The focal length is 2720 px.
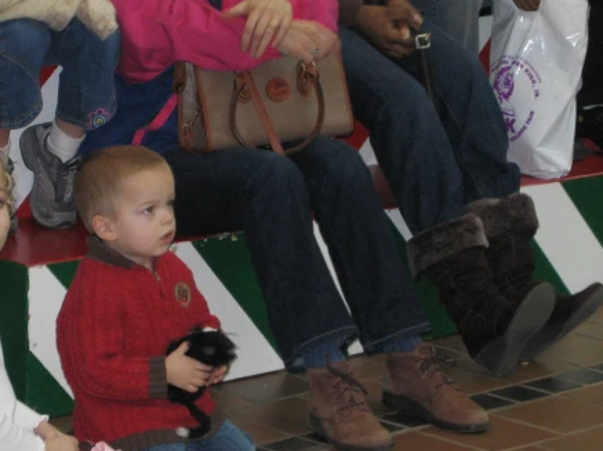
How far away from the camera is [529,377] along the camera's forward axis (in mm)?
7211

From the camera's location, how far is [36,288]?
6.42m

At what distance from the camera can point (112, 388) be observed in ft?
18.5

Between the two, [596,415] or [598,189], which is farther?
[598,189]

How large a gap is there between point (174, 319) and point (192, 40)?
87 cm

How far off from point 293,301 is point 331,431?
31cm

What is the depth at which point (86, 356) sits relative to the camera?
18.5 ft

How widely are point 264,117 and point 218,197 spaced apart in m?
0.25

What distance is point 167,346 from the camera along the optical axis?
5779mm

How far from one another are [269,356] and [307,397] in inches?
13.9

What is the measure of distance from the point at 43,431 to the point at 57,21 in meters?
1.41

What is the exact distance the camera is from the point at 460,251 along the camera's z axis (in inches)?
273

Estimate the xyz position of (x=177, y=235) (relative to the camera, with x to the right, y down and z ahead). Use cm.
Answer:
(-31, 2, 688)

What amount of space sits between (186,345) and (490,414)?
4.22ft

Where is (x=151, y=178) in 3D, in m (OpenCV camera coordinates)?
(-0.32, -0.10, 5.78)

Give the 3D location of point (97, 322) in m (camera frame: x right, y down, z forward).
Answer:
(-0.43, 0.20, 5.68)

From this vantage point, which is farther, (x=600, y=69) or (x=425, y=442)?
(x=600, y=69)

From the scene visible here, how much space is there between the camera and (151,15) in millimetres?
6508

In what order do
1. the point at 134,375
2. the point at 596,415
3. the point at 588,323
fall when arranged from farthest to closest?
the point at 588,323 > the point at 596,415 > the point at 134,375

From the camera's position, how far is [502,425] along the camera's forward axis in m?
6.59

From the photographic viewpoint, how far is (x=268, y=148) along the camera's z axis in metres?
6.73

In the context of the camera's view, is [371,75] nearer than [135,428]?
No

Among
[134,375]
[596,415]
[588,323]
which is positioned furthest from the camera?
[588,323]
